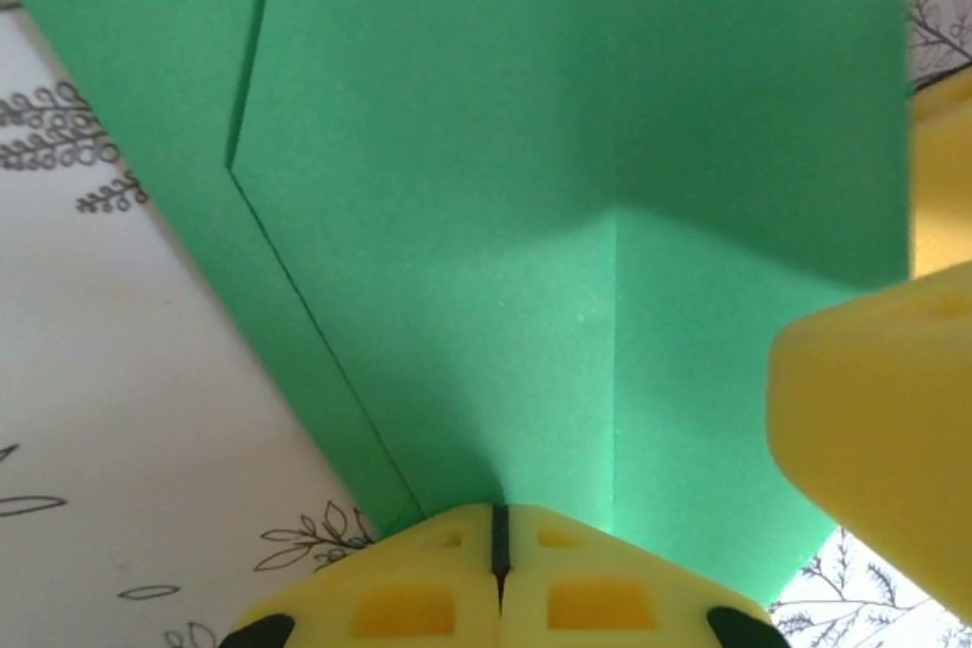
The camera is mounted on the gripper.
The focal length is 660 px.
**pointing at the sheet seen at x=584, y=141: required horizontal and vertical move
Use cm.**
1.0 to the right, then 5.3 up

**the depth at the sheet seen at x=584, y=141 (cm)?**
8.3

